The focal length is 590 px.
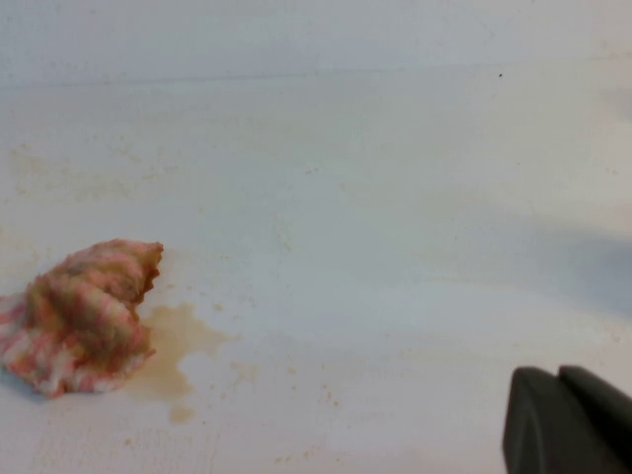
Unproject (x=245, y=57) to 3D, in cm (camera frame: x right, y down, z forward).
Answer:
(-5.6, -16.6, 53.3)

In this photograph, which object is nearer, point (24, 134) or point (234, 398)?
point (234, 398)

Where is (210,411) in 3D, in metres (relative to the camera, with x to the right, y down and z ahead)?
(-0.045, 0.078, 0.277)

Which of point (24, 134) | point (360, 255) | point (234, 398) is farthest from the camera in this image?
point (24, 134)

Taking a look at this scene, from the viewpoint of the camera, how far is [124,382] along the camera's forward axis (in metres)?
0.288

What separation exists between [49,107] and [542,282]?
1.325ft

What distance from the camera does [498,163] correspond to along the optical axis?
1.410ft

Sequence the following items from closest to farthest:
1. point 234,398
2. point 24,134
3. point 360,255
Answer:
point 234,398, point 360,255, point 24,134

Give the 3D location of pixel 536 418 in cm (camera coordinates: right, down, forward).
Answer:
(3.5, 2.7, 9.2)

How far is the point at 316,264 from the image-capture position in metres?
0.352

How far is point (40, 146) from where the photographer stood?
1.488 ft

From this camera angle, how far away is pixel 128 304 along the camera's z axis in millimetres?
317

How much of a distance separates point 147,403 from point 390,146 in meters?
0.262

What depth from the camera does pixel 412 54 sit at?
0.543 m

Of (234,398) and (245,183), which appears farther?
(245,183)

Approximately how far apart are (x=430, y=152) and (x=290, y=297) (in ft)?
0.582

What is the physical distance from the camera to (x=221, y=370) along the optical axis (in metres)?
0.294

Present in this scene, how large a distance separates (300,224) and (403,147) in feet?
0.388

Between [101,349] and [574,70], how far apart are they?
46.4cm

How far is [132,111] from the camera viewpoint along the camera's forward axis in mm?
492

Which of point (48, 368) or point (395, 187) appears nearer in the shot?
point (48, 368)

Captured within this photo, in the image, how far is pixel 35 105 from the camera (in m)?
0.501

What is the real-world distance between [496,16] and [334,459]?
42.8 cm
